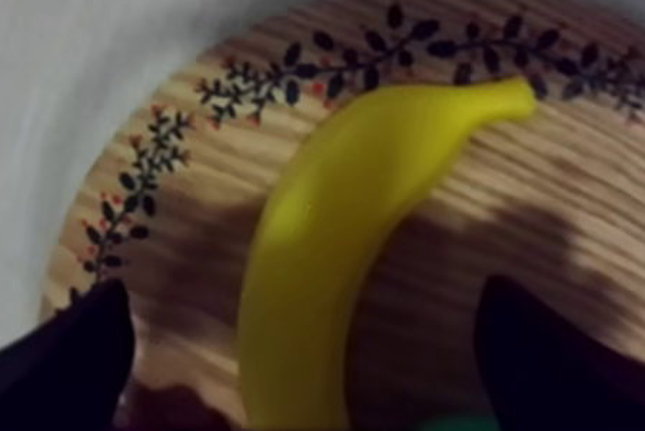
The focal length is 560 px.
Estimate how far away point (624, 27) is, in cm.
14.2
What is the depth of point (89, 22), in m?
0.195
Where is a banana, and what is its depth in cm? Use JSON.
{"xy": [331, 254], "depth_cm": 14.2}
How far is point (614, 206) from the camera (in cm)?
15.2
